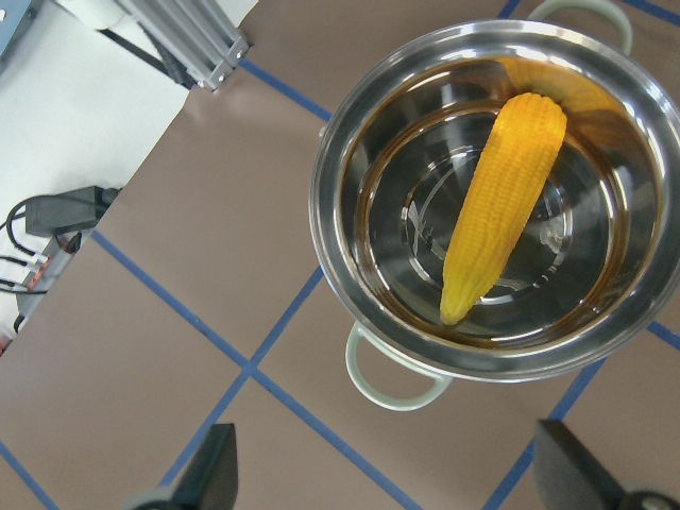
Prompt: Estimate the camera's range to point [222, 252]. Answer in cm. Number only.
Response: 49.3

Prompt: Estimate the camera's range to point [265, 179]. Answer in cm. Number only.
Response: 49.6

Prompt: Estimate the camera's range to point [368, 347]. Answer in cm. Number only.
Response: 44.7

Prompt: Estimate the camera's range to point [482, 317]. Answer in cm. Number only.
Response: 38.1

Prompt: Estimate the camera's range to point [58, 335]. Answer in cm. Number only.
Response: 52.1

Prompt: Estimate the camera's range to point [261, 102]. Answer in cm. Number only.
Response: 51.0

